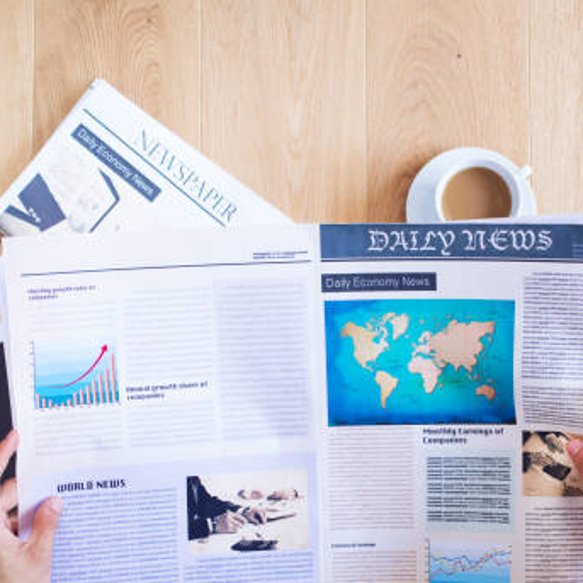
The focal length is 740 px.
**Question:** Estimate the distance between the camera and the newspaper at (313, 425). Give it in mm.
**Answer:** approximately 757mm

**Question:** Camera-to-spot at (393, 31) range, in mm?
**Answer:** approximately 850mm

**Question:** Distance of the white saucer from the lens, in mm?
**Answer:** approximately 798mm

**Question:** Say how far the spot at (393, 31) is from the newspaper at (313, 425). Give it in mm.
**Answer:** approximately 464mm

**Question:** Estimate how far from the lens the spot at (303, 124) is. Give it in mm.
**Answer:** approximately 841mm

